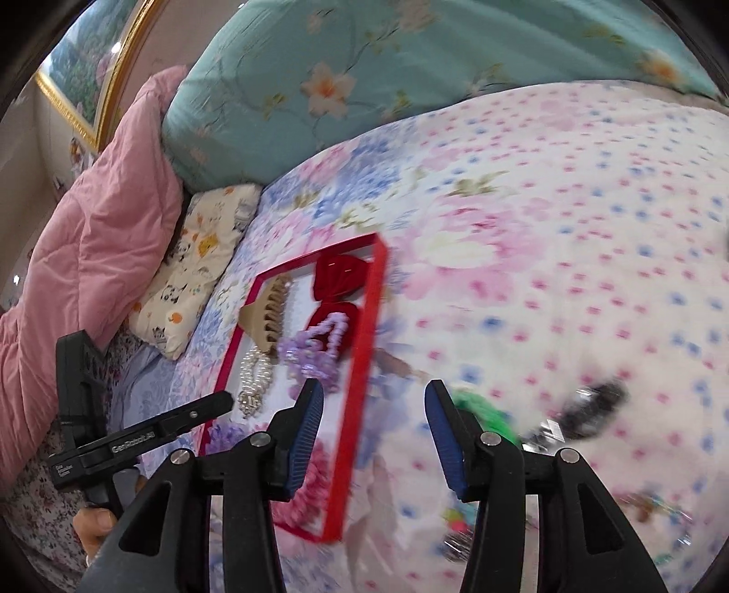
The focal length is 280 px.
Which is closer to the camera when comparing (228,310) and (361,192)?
(361,192)

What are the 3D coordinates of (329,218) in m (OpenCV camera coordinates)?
(-0.060, -0.139, 0.395)

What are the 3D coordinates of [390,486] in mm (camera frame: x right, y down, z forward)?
(15, 126, 176)

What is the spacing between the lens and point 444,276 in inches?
9.43

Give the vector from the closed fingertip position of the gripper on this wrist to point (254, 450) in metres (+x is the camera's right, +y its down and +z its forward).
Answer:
(-0.035, 0.003, -0.059)

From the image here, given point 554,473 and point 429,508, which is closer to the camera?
point 554,473

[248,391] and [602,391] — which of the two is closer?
[602,391]

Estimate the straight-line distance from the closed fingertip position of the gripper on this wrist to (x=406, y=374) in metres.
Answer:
0.095

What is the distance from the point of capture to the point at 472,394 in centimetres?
17.4

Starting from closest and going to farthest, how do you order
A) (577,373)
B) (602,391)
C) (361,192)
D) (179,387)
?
(602,391) < (577,373) < (361,192) < (179,387)

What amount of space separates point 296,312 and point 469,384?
220 millimetres

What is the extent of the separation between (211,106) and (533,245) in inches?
24.25

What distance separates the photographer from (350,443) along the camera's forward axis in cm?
19.8

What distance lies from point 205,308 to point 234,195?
268 mm

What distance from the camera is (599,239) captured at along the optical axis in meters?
0.174

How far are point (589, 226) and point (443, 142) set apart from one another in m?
0.233

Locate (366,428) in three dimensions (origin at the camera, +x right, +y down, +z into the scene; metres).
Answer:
(-0.003, 0.092, 0.212)

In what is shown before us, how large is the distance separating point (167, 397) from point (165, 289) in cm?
24.6

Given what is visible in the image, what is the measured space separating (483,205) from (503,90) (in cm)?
22.9

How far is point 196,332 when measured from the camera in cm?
48.8

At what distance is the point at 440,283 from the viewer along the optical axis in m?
0.238

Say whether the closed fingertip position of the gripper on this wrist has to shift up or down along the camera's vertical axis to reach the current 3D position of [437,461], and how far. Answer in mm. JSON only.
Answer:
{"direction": "down", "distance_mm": 66}

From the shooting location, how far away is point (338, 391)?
24.1cm

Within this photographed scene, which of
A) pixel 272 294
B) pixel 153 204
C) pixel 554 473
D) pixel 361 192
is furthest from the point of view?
pixel 153 204

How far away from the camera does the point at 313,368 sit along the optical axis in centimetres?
23.9

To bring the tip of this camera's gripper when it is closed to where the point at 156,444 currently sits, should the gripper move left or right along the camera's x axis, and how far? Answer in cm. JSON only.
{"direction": "left", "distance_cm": 13.3}

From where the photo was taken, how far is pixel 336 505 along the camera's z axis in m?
0.171
